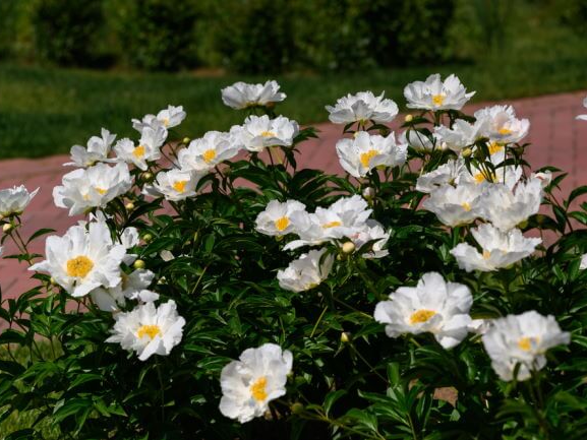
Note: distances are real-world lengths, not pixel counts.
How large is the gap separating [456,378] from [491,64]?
26.0 ft

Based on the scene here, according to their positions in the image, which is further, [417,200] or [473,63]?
[473,63]

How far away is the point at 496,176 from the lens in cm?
290

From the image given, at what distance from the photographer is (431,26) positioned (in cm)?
1014

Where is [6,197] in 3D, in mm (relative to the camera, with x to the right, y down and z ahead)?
(-713, -56, 2703)

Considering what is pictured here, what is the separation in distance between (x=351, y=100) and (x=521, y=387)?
1.04 meters

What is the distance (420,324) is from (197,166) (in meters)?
0.92

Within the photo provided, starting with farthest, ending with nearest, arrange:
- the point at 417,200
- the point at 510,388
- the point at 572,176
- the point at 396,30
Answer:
the point at 396,30 > the point at 572,176 > the point at 417,200 > the point at 510,388

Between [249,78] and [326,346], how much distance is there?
7.26 meters

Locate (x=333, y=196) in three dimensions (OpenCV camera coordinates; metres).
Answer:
(0.12, -0.07, 3.23)

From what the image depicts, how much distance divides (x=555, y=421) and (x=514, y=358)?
0.90 feet

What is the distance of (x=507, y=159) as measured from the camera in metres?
3.00

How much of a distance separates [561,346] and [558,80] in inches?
270

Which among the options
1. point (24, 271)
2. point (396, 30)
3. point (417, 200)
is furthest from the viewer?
point (396, 30)

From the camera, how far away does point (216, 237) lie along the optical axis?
2912 mm

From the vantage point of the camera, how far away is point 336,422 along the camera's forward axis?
2292mm

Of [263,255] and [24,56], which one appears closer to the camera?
[263,255]

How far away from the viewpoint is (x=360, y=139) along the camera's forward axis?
111 inches

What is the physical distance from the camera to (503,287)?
2399 mm

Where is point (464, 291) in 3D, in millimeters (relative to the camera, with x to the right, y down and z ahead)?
(335, 139, 2136)

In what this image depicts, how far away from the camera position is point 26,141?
290 inches

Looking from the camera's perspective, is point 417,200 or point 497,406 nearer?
point 497,406

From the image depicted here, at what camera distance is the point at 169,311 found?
2.32 metres
